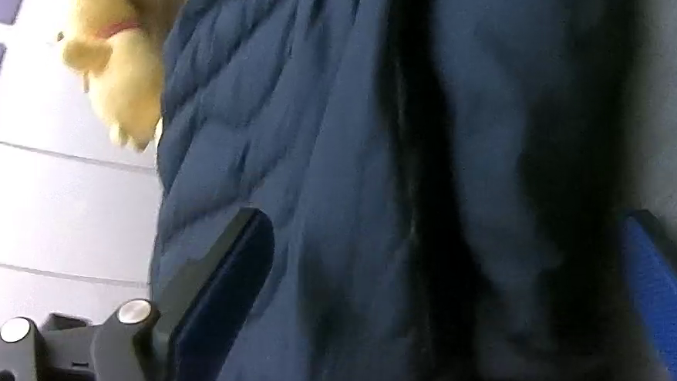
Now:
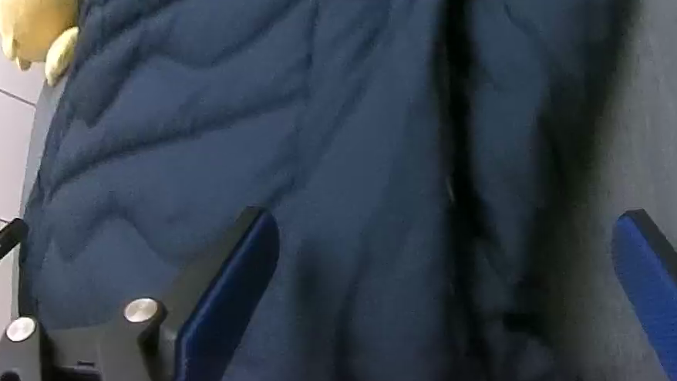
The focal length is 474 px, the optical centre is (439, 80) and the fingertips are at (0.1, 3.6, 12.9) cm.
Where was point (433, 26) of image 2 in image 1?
[376, 45]
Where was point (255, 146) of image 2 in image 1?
[280, 193]
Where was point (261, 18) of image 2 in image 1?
[274, 69]
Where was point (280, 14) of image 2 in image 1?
[286, 61]
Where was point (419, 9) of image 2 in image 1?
[359, 30]
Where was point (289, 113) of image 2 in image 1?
[298, 159]
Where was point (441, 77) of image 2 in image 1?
[393, 95]
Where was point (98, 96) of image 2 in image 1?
[169, 168]
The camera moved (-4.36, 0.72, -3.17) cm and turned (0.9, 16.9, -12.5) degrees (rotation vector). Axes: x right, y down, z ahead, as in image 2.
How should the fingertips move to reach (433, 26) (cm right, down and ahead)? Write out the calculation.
In image 1: (376, 45)
Lens distortion: small
Corrected for the turn = (376, 45) rotated by (-0.9, -16.9, 12.5) degrees = (234, 20)
Shift in x = 234 - 433 = -199 px
Pixels from centre = 234 - 439 = -205 px
Depth = (focal length * move right - pixels from centre * move ahead) / shift = (474 * (-4.36) - (-205) * (-3.17)) / (-199) = (-2066.64 - 649.85) / (-199) = -2716.49 / (-199) = 13.7 cm
Right of the camera = (x - centre x) * depth / focal length = (433 - 439) * 13.7 / 474 = -0.2 cm
Down from the camera = (y - centre y) * depth / focal length = (26 - 80) * 13.7 / 474 = -1.6 cm
From the fingertips = (right, down, depth) - fingertips = (-0.2, -1.6, 13.7) - (0.1, 3.6, 12.9) = (-0.3, -5.2, 0.8) cm
Between the fingers? no
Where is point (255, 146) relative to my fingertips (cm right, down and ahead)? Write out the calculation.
In image 1: (280, 193)
Lens distortion: small
Corrected for the turn = (280, 193) rotated by (-0.9, -16.9, 12.5) degrees = (74, 160)
Shift in x = 74 - 255 = -181 px
Pixels from centre = 74 - 439 = -365 px
Depth = (focal length * move right - pixels from centre * move ahead) / shift = (474 * (-4.36) - (-365) * (-3.17)) / (-181) = (-2066.64 - 1157.05) / (-181) = -3223.69 / (-181) = 17.8 cm
Right of the camera ~ -7.3 cm
Down from the camera ~ 2.6 cm
From the fingertips = (right, down, depth) - fingertips = (-7.3, 2.6, 17.8) - (0.1, 3.6, 12.9) = (-7.4, -1.0, 4.9) cm
Between the fingers? no
